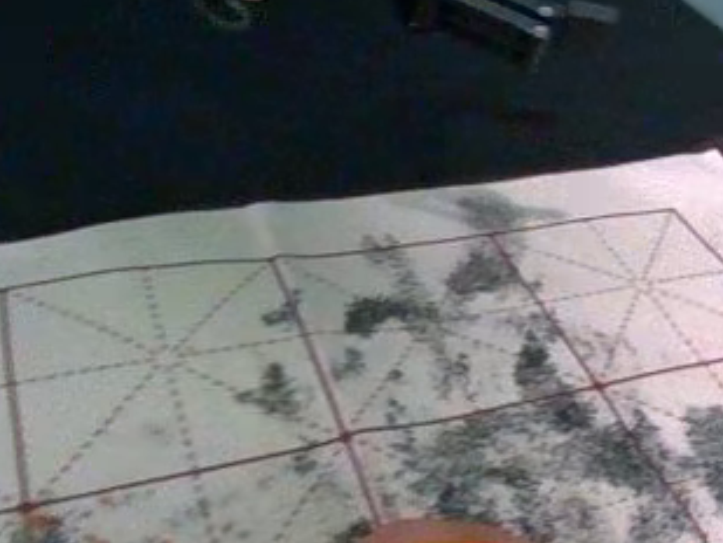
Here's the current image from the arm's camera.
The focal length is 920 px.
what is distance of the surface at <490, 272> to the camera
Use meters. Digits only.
0.388

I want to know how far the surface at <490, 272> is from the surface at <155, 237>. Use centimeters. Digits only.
13.7

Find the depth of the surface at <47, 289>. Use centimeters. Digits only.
36.0

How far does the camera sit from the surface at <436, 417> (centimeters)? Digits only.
31.9

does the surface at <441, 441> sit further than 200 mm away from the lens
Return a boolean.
True

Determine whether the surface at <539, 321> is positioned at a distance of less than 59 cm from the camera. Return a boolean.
True

